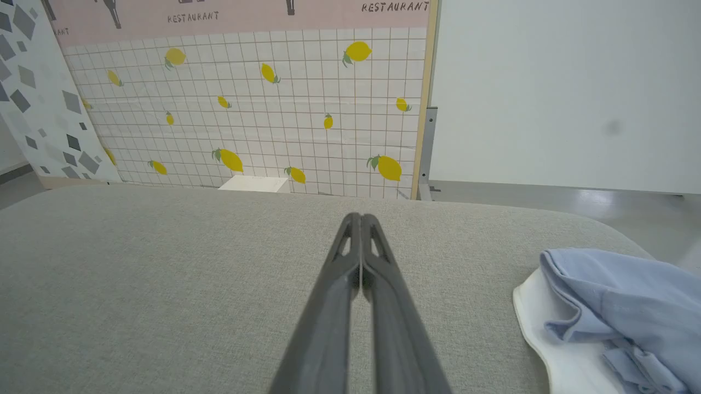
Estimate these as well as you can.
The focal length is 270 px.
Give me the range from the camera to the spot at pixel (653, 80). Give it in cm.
81.8 cm
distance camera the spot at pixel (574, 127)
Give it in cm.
93.2 cm
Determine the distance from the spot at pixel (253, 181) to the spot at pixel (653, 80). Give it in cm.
138.4 cm
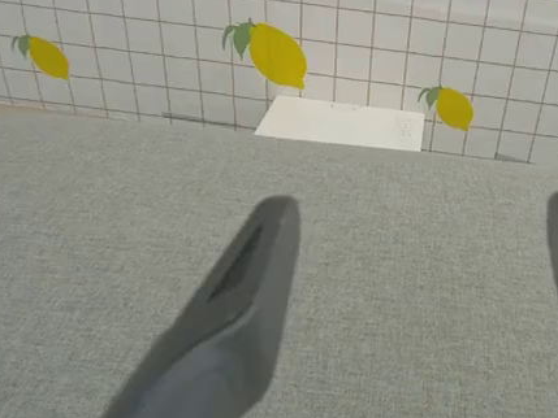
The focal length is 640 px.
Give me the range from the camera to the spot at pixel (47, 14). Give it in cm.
96.4 cm
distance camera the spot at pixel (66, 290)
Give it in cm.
29.2 cm
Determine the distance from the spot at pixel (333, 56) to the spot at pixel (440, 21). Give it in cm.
15.8 cm
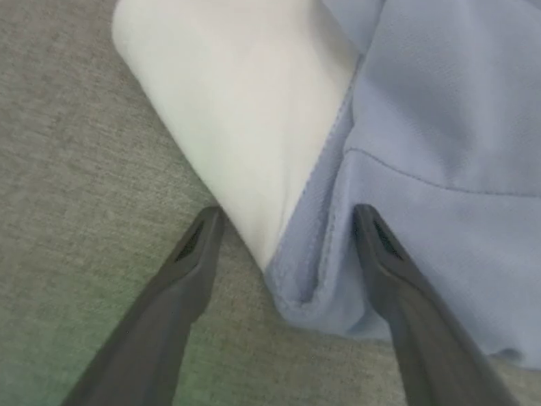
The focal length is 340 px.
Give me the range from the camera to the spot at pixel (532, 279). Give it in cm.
10.4 cm
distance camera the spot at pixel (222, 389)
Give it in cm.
9.1 cm
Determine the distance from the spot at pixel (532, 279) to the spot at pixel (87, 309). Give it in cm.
13.4 cm
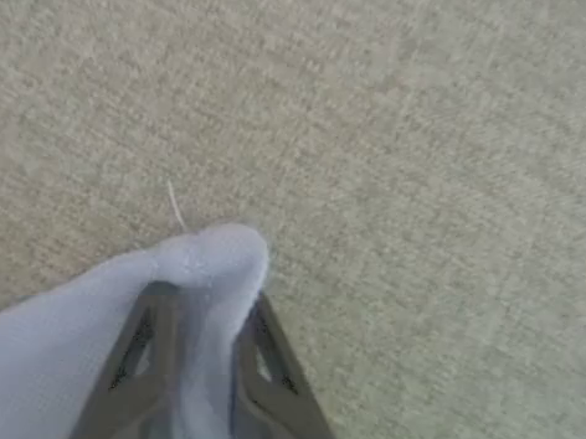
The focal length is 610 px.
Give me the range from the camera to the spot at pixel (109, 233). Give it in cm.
10.5 cm
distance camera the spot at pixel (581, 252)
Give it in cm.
13.0 cm
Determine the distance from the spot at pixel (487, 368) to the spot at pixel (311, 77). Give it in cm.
6.4 cm
